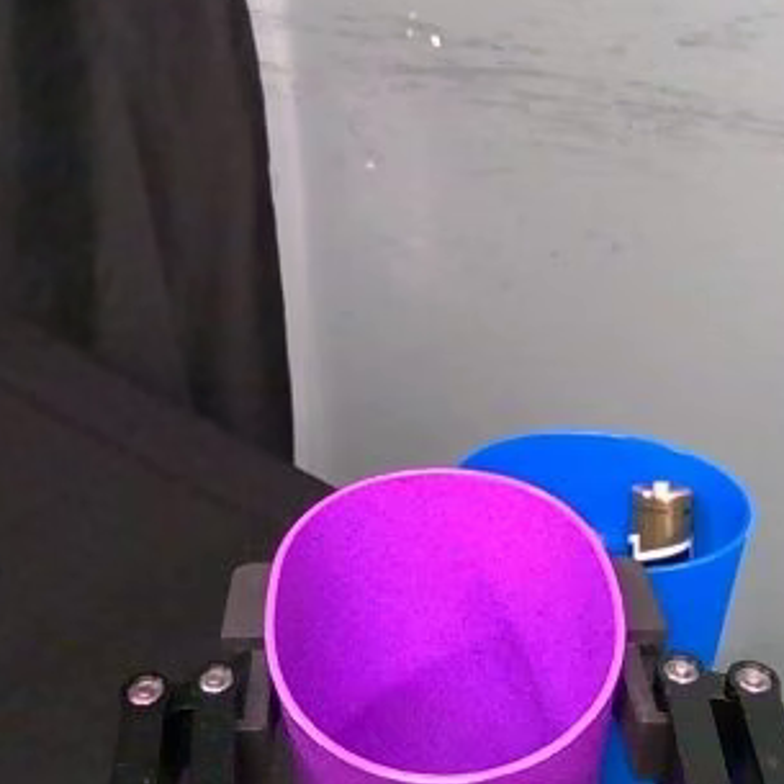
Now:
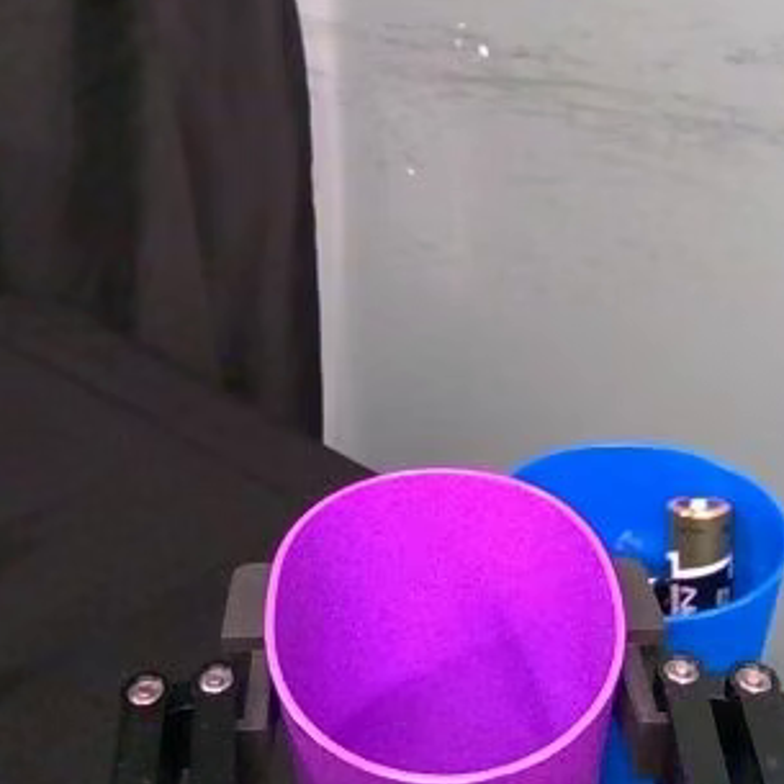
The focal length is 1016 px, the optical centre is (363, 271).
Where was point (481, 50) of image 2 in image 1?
[434, 40]
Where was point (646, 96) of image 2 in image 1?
[601, 83]
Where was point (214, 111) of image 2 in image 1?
[166, 112]
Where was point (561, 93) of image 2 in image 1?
[516, 83]
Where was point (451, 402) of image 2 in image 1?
[420, 398]
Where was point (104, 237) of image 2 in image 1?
[58, 245]
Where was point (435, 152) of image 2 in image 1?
[393, 146]
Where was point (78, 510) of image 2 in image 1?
[24, 535]
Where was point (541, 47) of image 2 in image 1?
[493, 36]
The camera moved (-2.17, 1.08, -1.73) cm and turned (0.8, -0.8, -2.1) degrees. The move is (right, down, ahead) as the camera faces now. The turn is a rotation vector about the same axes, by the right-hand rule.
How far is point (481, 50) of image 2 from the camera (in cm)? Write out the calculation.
In image 1: (434, 40)
Lens distortion: small
Corrected for the turn = (434, 40) rotated by (-0.8, 0.8, 2.1) degrees = (456, 58)
Disparity in x = 456 - 481 = -25 px
Pixels from centre = 456 - 363 = 93 px
Depth = (focal length × move right - pixels from centre × move ahead) / disparity = (1016 × (-2.17) - 93 × (-1.73)) / (-25) = (-2204.72 - (-160.89)) / (-25) = -2043.83 / (-25) = 81.8 cm
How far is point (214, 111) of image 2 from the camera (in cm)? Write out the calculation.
In image 1: (166, 112)
Lens distortion: small
Corrected for the turn = (166, 112) rotated by (-0.8, 0.8, 2.1) degrees = (187, 120)
Disparity in x = 187 - 214 = -27 px
Pixels from centre = 187 - 363 = -176 px
Depth = (focal length × move right - pixels from centre × move ahead) / disparity = (1016 × (-2.17) - (-176) × (-1.73)) / (-27) = (-2204.72 - 304.48) / (-27) = -2509.2 / (-27) = 92.9 cm
